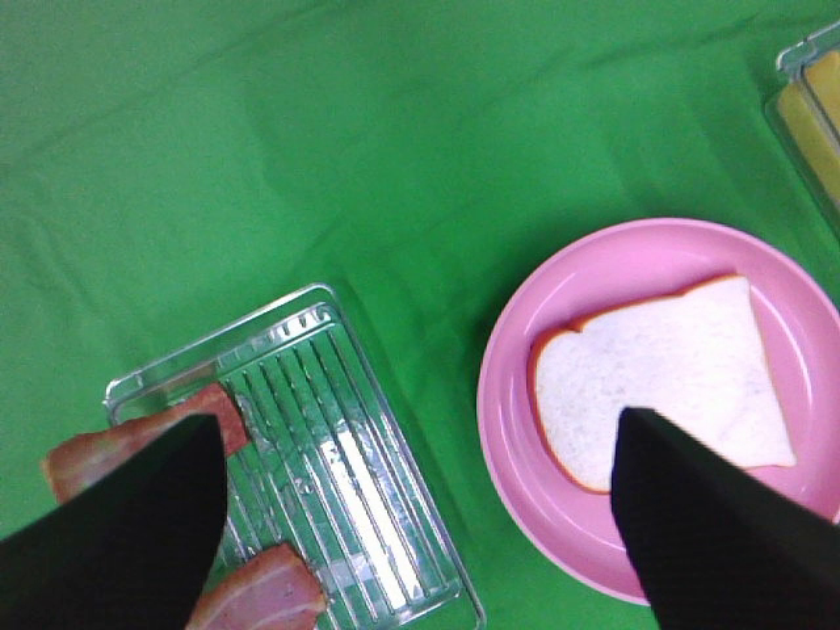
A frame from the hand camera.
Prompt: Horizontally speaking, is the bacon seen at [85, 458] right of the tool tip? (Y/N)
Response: N

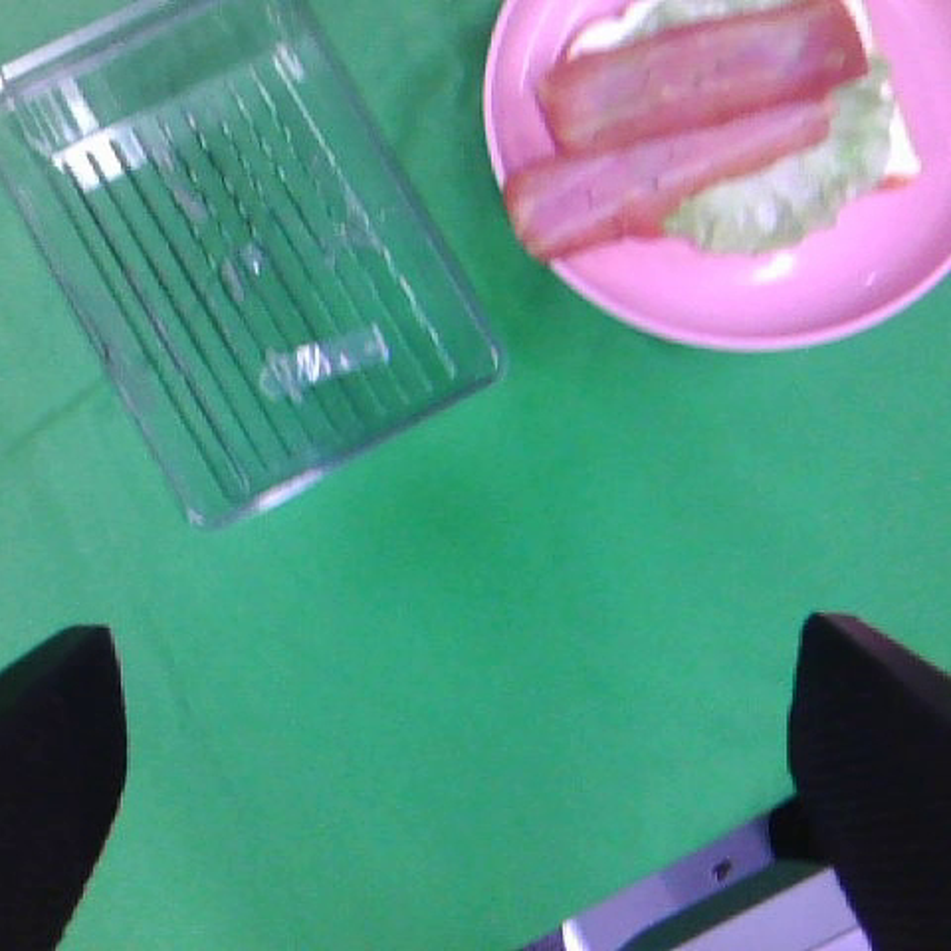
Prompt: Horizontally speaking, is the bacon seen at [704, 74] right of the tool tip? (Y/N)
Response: Y

